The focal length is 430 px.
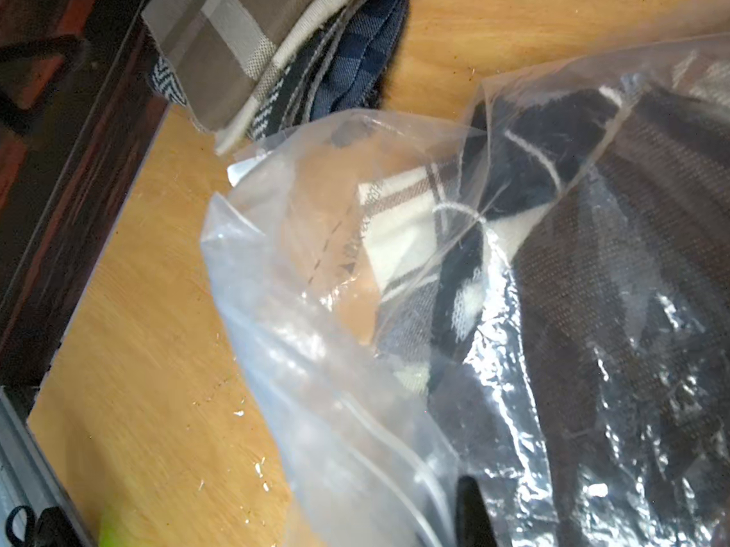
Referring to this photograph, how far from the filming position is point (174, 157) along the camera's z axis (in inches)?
21.22

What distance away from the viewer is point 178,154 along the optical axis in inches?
21.13

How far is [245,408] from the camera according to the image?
1.290 ft

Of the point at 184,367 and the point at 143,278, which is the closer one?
the point at 184,367

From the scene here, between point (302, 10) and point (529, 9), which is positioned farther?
point (302, 10)

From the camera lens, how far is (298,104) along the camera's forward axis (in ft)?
1.189

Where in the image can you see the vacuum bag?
[343, 397]

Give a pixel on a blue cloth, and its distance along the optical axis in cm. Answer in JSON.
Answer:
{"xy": [357, 50], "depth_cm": 35.7}

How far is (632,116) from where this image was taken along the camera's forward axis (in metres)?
0.161

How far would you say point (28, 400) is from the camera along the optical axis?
63.6 cm

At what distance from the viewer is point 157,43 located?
446 mm

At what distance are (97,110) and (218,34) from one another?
290 millimetres

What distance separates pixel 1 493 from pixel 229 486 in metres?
0.359

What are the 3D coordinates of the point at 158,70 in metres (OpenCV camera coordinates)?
(-0.206, -0.195, 0.479)

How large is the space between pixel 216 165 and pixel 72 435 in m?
0.316

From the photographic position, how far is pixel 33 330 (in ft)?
2.120

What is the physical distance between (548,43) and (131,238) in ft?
1.617

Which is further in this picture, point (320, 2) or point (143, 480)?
point (143, 480)

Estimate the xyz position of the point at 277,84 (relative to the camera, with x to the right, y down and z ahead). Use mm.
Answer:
(-66, -142, 357)
